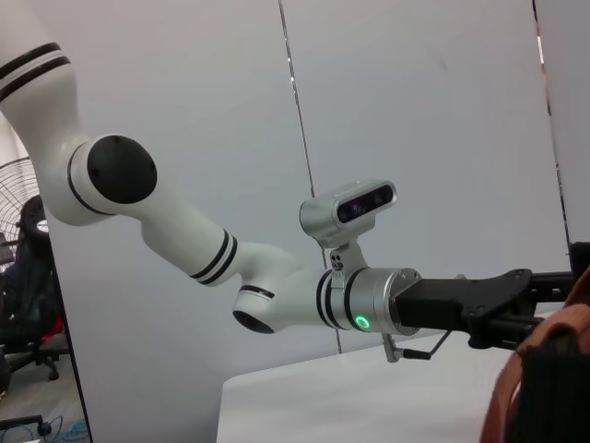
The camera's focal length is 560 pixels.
1. nearer the camera? the point at (198, 221) or the point at (139, 224)
the point at (198, 221)
2. At what distance from the camera does the point at (288, 163) appear? Answer in millimetres.
~868 millimetres
3. Please tell me the depth of the point at (96, 149) as seen from the camera. Answer in millimetres.
~495 millimetres
4. Quick one: depth of the point at (244, 113)? Answer in millimetres.
~852 millimetres
5. The point at (396, 132) is how far from the camera? Answer in millimetres.
~877 millimetres
6. what is distance of the point at (332, 137) to the camera
Answer in millimetres.
~867 millimetres
